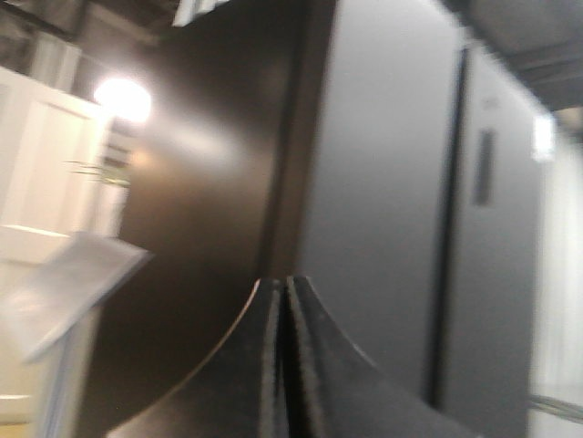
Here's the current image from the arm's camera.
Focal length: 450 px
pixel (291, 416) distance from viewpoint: 4 inches
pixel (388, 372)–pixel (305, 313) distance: 42 inches
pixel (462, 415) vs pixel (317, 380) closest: pixel (317, 380)
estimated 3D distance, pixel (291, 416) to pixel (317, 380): 1 inch
